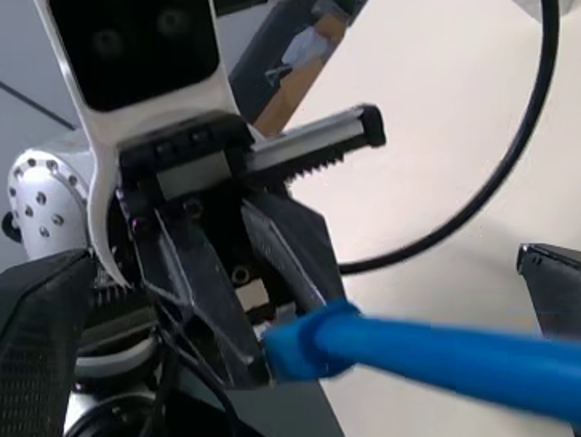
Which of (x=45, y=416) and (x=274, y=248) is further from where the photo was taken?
(x=274, y=248)

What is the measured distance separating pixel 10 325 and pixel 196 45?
11.0 centimetres

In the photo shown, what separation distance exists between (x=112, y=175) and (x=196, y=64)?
0.039 metres

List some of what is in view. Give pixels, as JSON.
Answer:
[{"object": "cable", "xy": [540, 380]}]

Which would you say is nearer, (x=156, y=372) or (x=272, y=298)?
(x=272, y=298)

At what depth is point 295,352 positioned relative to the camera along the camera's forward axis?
0.092m

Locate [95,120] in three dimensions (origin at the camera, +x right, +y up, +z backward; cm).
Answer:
(-5.2, 2.6, -16.4)

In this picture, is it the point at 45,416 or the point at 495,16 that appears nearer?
the point at 45,416

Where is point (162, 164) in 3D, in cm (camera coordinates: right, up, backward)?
(-3.3, 1.4, -16.0)

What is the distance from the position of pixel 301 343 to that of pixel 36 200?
0.664ft

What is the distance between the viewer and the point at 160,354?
324 millimetres

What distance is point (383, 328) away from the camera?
68 millimetres

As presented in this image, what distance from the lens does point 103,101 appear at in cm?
16.1

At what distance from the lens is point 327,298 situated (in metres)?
0.126

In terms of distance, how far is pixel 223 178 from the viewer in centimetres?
16.6

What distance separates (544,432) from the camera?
23.5 cm

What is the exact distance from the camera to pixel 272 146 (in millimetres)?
175

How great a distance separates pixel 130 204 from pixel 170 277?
0.075 ft
